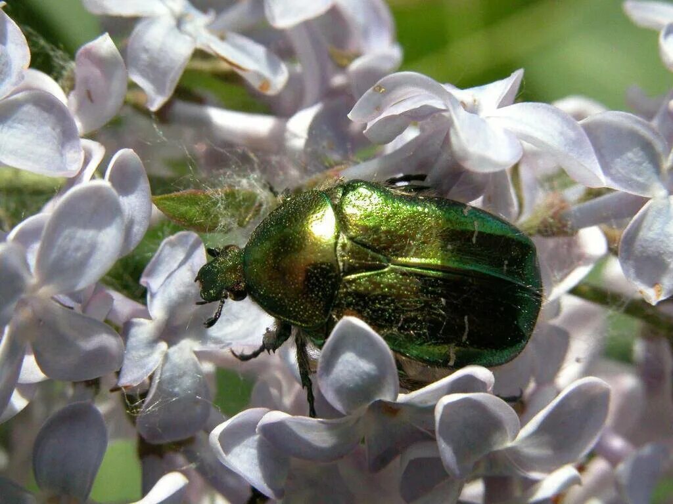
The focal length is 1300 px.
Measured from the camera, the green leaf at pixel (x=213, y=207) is 70 millimetres away.
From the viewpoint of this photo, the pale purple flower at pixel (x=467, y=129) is 65 millimetres away.
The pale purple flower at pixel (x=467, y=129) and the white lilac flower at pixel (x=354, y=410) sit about 15 millimetres from each other.
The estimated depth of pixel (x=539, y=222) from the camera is 74 millimetres.
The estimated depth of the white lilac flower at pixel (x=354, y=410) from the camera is 65 millimetres.
